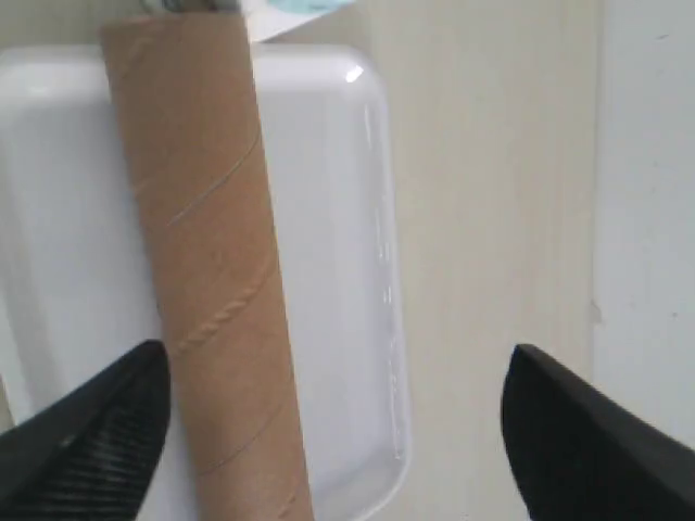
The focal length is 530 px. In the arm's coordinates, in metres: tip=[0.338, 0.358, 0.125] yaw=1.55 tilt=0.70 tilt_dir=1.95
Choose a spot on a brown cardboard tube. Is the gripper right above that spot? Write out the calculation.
Brown cardboard tube: pixel (207, 240)
Spot straight below the gripper: (185, 304)
Error right in the image ≈ 0.007 m
Error up in the image ≈ 0.023 m
Image right, in the arm's axes = (cos(yaw), sin(yaw)) = (cos(1.55), sin(1.55)) = (0.021, 1.000)
Image up, in the arm's axes = (-sin(yaw), cos(yaw)) = (-1.000, 0.021)
Move = error right × image right + error up × image up = 0.007 × (0.021, 1.000) + 0.023 × (-1.000, 0.021) = (-0.023, 0.007) m
New position = tip + move = (0.338, 0.358) + (-0.023, 0.007) = (0.315, 0.365) m
Length of the move = √((-0.023)² + 0.007²) = 0.024 m
Lined up (within 0.02 m)? 0.024 ≥ 0.02, so no
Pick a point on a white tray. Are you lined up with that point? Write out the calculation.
White tray: pixel (338, 217)
Spot straight below the gripper: (185, 304)
Error right in the image ≈ 0.100 m
Error up in the image ≈ 0.025 m
Image right, in the arm's axes = (cos(yaw), sin(yaw)) = (cos(1.55), sin(1.55)) = (0.021, 1.000)
Image up, in the arm's axes = (-sin(yaw), cos(yaw)) = (-1.000, 0.021)
Move = error right × image right + error up × image up = 0.100 × (0.021, 1.000) + 0.025 × (-1.000, 0.021) = (-0.023, 0.101) m
New position = tip + move = (0.338, 0.358) + (-0.023, 0.101) = (0.315, 0.459) m
Length of the move = √((-0.023)² + 0.101²) = 0.104 m
Lined up (within 0.02 m)? 0.104 ≥ 0.02, so no
